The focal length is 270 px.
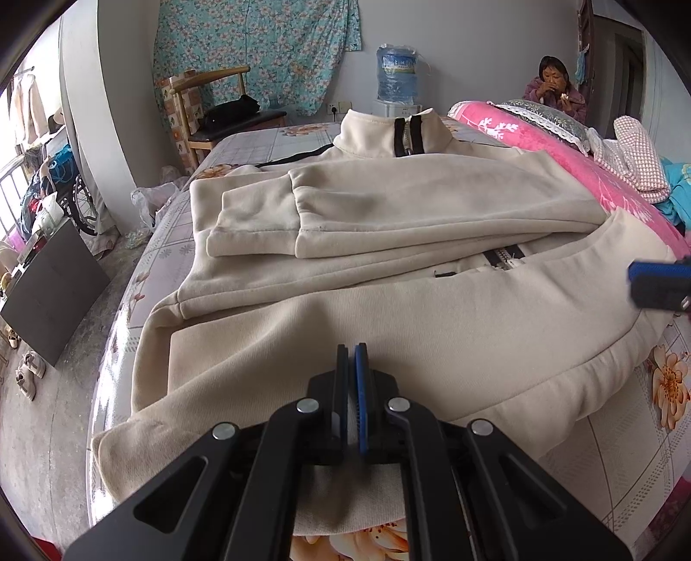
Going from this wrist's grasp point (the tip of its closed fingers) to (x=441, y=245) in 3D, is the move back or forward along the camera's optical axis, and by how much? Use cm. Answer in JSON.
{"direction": "forward", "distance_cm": 4.2}

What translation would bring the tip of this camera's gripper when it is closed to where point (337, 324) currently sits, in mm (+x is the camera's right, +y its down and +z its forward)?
(-4, -17, 5)

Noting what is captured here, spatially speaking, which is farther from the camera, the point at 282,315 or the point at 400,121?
the point at 400,121

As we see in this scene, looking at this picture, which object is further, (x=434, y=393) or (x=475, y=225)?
(x=475, y=225)

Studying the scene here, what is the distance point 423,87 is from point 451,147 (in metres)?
1.683

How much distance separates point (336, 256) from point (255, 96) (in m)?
1.740

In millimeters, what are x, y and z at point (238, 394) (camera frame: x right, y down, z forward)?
(-47, 45, 102)

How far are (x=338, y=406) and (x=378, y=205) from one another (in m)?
0.180

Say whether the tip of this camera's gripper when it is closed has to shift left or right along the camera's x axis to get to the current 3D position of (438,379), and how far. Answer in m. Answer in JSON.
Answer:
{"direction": "right", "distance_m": 0.044}

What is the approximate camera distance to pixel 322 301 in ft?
0.476

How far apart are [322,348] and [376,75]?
1.893 metres

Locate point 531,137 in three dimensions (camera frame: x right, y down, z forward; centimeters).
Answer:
(38.6, -32.0, 38.1)

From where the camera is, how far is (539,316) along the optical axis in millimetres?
128

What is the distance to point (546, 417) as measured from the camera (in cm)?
8.5

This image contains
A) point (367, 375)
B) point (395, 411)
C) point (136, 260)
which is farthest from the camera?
point (136, 260)

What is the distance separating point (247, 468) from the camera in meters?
0.061

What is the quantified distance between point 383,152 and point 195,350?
11.69 inches

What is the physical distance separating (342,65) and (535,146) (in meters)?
1.521

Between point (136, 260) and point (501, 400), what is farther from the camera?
point (136, 260)

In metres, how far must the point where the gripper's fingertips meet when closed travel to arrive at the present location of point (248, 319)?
0.057

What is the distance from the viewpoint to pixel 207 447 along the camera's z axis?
56 millimetres

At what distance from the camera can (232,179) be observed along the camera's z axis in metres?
0.247

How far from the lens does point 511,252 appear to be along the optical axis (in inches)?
7.13

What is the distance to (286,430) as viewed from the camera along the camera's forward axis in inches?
2.61

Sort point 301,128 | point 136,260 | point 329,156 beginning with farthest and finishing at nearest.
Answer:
point 136,260, point 301,128, point 329,156

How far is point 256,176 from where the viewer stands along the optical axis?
25.4cm

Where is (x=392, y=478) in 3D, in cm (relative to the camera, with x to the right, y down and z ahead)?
(1.9, 7.6, 8.7)
